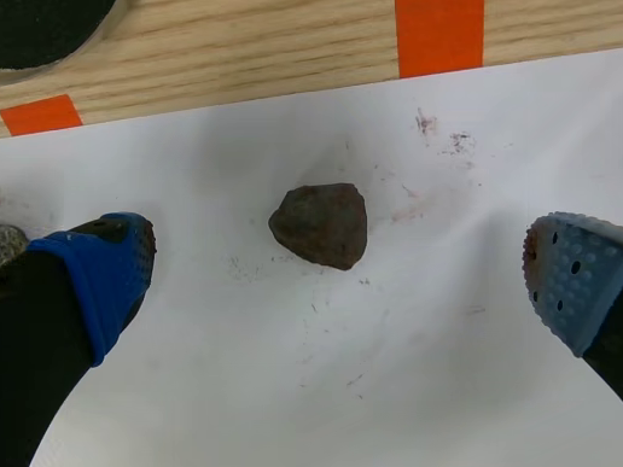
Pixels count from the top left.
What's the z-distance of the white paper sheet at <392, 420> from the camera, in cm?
Close to 17.5 centimetres.
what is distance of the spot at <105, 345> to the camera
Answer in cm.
9.3 centimetres, roughly.
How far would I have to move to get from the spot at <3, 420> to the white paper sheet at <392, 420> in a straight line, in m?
Somewhere around 0.138 metres.
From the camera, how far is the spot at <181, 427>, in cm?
Around 17.8 centimetres.
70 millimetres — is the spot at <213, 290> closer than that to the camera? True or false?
False.
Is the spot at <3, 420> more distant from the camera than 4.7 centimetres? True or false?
True.
